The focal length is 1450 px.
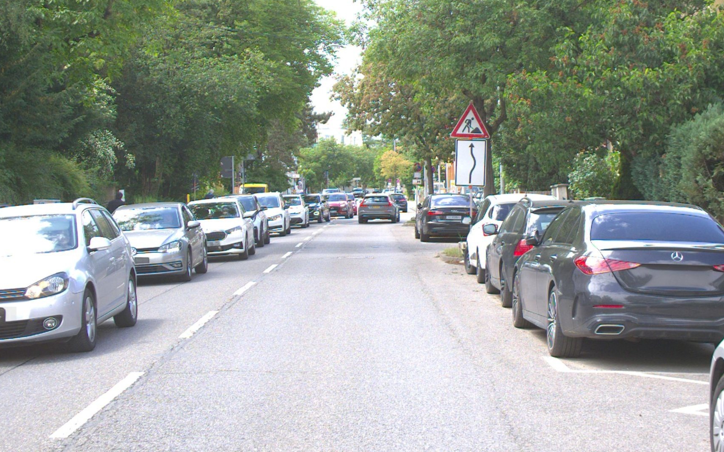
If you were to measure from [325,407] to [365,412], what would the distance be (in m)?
0.37

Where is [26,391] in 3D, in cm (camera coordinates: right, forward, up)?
(-264, 1138, -129)

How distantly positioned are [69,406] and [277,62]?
55477 millimetres

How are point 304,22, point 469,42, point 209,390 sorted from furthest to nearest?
point 304,22 > point 469,42 > point 209,390

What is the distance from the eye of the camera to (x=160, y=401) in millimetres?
10591

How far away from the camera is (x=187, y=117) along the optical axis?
2443 inches

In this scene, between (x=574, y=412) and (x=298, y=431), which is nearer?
(x=298, y=431)

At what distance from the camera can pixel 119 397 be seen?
35.2 feet

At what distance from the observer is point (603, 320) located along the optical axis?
40.6 ft

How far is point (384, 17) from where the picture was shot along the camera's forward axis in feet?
103

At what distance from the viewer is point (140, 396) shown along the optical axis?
10784mm

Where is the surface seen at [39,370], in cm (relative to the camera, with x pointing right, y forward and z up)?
(-288, 1293, -128)

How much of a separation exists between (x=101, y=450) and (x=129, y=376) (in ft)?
10.9

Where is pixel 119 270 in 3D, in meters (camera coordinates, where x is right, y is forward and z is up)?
(-2.55, 15.20, -0.47)

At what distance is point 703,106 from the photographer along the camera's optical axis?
85.6ft

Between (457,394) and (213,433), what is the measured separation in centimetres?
247

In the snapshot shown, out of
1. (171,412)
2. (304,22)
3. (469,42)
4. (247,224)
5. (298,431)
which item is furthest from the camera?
(304,22)

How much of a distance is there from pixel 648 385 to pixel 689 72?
14.8 meters

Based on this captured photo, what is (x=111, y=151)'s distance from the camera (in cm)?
5520

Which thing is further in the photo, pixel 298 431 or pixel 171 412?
pixel 171 412

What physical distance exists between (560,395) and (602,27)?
1842 cm

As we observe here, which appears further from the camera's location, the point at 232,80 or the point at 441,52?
the point at 232,80

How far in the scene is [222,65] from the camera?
6560cm
